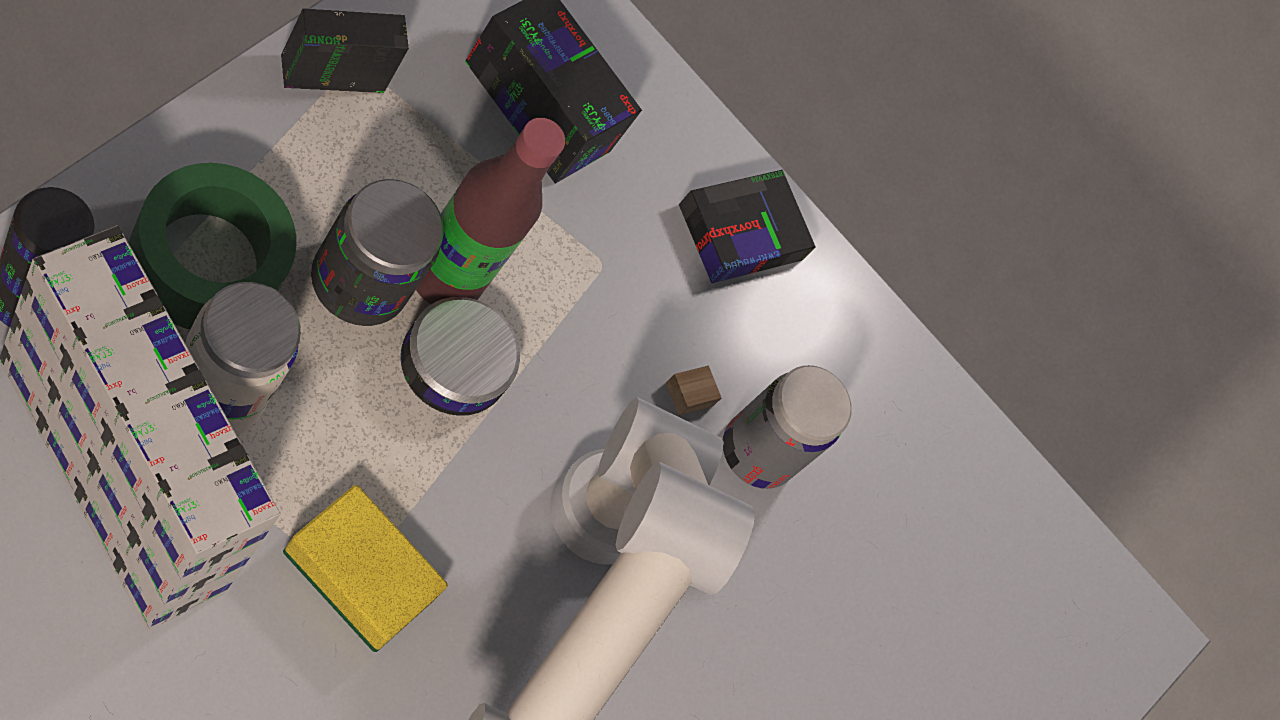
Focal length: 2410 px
Q1. Which one's further back, the can at pixel 460,356 or the spot at pixel 111,428? Reply in plain English.
A1. Depth comparison of the can at pixel 460,356 and the spot at pixel 111,428: the farther is the can at pixel 460,356.

Q2. Which one's further back, the box at pixel 553,80 or the spot at pixel 79,150? Reply in plain English.
A2. Depth comparison of the box at pixel 553,80 and the spot at pixel 79,150: the farther is the spot at pixel 79,150.

Q3. Which one's further back, the spot at pixel 303,1 or the spot at pixel 907,697? Reply in plain English.
A3. Depth comparison of the spot at pixel 303,1 and the spot at pixel 907,697: the farther is the spot at pixel 303,1.

Q4. Which one's further back, the spot at pixel 143,393 or the spot at pixel 769,476? Reply in plain English.
A4. Depth comparison of the spot at pixel 143,393 and the spot at pixel 769,476: the farther is the spot at pixel 769,476.

